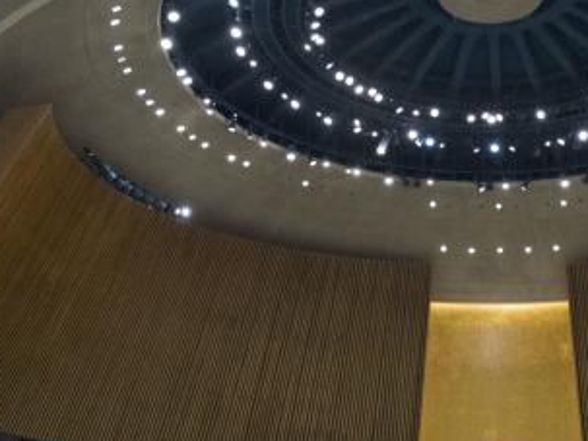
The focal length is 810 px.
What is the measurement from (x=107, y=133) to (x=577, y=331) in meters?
13.7

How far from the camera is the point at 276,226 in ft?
78.6

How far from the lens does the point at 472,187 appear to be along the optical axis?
21488mm

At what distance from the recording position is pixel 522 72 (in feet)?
65.3

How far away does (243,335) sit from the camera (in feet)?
74.7

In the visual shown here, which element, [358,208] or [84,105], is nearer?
[84,105]

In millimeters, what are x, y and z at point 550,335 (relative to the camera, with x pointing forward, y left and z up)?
(27584, -9043, -4044)

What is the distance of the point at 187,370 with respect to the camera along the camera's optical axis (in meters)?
21.9

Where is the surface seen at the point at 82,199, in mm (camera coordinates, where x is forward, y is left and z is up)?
(19211, 4464, 423)

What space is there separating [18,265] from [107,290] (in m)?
2.71

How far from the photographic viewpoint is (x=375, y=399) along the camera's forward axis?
23601 millimetres

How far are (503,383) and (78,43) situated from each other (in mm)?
18005

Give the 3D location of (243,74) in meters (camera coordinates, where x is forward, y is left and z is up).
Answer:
(19.56, 1.04, 3.31)

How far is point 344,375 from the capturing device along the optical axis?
23638mm

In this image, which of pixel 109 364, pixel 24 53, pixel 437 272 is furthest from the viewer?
pixel 437 272

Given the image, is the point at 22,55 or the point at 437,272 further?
the point at 437,272

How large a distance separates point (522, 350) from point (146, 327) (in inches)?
528

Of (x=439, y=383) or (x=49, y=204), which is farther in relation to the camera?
(x=439, y=383)

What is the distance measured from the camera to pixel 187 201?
23.0 m

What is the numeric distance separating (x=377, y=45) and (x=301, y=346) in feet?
29.2

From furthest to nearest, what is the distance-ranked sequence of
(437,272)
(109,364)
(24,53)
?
1. (437,272)
2. (109,364)
3. (24,53)

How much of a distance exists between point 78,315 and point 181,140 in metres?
4.63

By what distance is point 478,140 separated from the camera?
21.0 meters
